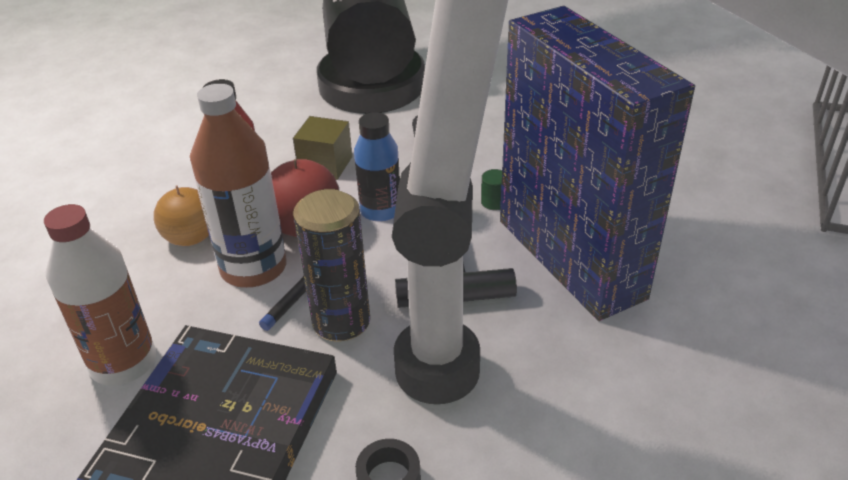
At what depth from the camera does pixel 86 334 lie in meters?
0.635

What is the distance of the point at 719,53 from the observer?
3.608 ft

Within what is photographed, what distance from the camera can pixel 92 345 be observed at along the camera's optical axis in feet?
2.111

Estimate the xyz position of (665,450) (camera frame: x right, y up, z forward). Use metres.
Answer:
(0.185, -0.161, 0.612)

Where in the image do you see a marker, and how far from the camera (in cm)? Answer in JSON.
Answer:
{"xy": [283, 305], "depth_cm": 72.8}

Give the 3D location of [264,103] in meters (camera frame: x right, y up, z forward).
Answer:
(-0.206, 0.176, 1.029)

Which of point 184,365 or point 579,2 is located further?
point 579,2

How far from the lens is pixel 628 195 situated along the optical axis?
0.630 metres

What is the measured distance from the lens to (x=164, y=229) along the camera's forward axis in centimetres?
78.2

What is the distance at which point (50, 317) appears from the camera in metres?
0.740

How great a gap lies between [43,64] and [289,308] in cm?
65.1

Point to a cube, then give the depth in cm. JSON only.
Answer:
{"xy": [324, 143], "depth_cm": 86.7}

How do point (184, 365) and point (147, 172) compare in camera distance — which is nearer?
point (184, 365)

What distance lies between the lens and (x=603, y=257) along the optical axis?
2.211 feet

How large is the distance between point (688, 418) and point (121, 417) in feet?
1.465

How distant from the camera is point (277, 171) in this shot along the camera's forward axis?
78.8cm

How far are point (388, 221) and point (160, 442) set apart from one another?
332 mm

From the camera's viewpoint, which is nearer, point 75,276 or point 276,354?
point 75,276

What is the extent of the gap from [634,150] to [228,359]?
368 millimetres
